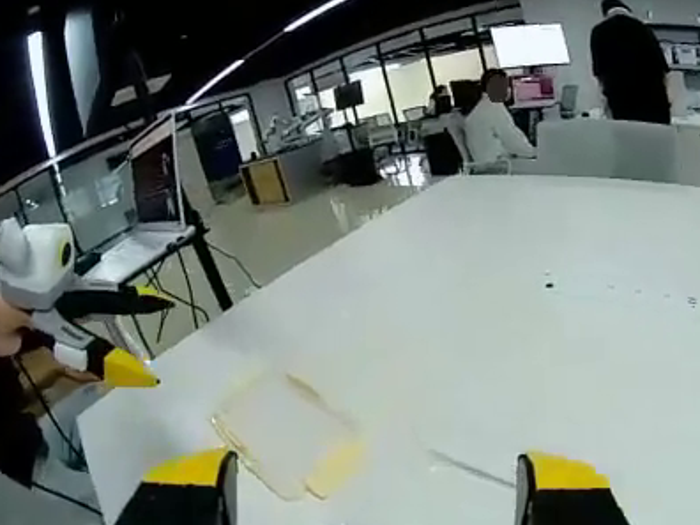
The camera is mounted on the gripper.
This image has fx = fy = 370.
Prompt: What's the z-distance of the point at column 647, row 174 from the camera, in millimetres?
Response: about 739 millimetres

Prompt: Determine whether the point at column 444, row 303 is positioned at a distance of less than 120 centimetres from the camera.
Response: yes

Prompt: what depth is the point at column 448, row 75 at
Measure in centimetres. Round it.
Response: about 493 centimetres

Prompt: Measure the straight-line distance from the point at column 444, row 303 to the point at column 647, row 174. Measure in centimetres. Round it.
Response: about 76 centimetres

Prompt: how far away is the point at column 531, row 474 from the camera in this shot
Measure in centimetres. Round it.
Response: about 8 centimetres

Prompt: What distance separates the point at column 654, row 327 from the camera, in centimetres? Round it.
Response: about 32 centimetres

